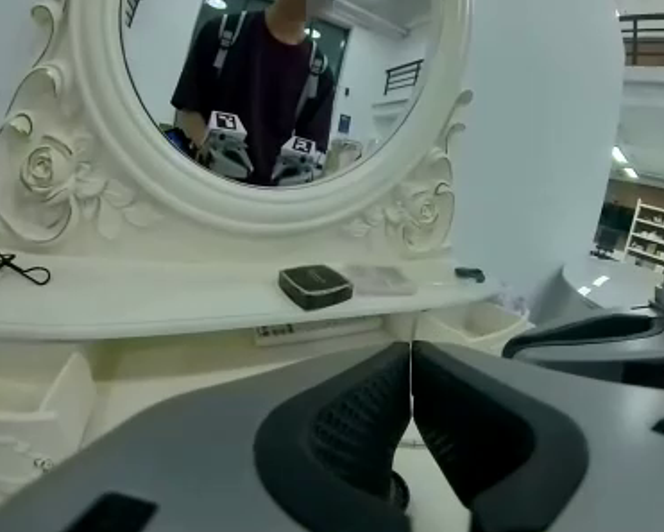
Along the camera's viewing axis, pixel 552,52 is 0.441 m out.
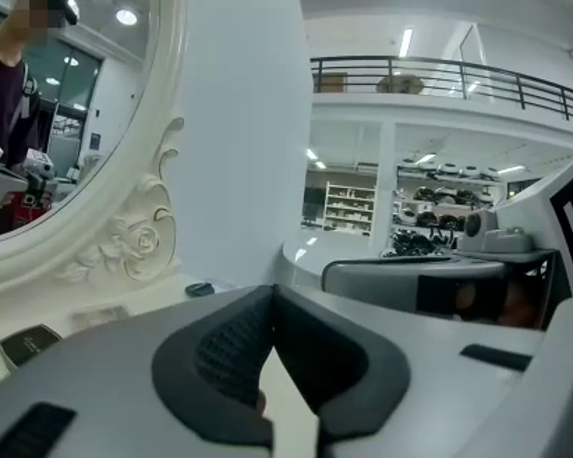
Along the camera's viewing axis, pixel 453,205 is 3.155 m out.
